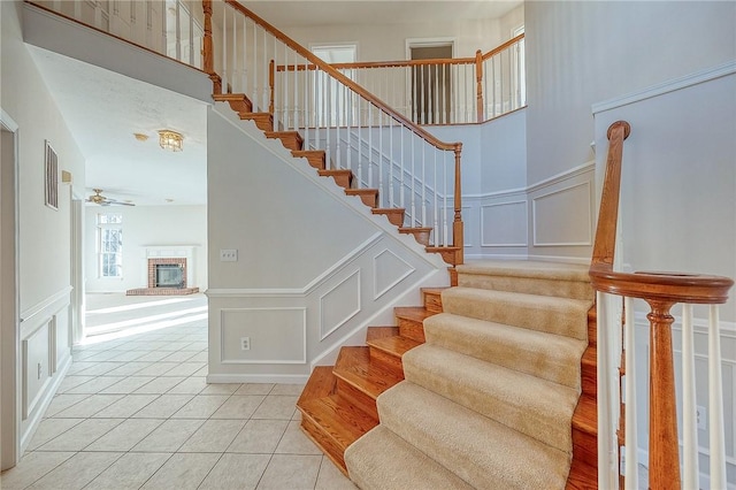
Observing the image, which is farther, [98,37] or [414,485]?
[98,37]

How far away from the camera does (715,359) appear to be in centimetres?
70

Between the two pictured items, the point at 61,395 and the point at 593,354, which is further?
the point at 61,395

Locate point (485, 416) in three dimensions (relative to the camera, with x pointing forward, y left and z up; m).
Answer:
(1.46, -0.58, -0.85)

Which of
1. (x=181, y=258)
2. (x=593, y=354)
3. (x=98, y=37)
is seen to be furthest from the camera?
(x=181, y=258)

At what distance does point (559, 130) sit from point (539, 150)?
1.19ft

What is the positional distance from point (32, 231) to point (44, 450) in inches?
57.8

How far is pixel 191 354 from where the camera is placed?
3.45 metres

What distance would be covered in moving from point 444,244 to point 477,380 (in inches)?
56.0

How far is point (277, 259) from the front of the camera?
106 inches

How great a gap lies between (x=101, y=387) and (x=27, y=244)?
143 cm

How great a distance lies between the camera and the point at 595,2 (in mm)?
2346

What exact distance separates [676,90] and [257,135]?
2951 mm

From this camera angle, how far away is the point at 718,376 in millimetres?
701

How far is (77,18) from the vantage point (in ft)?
7.11

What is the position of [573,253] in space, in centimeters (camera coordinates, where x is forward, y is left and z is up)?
(270, -187, -8)

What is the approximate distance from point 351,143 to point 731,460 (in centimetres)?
354

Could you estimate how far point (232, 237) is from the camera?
106 inches

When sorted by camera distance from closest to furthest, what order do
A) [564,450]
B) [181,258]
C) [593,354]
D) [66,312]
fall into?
[564,450] → [593,354] → [66,312] → [181,258]

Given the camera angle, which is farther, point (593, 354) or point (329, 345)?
point (329, 345)

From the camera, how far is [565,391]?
1.36 meters

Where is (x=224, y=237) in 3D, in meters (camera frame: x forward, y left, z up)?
(2.69, 1.30, 0.07)

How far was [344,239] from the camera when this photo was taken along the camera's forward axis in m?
2.70
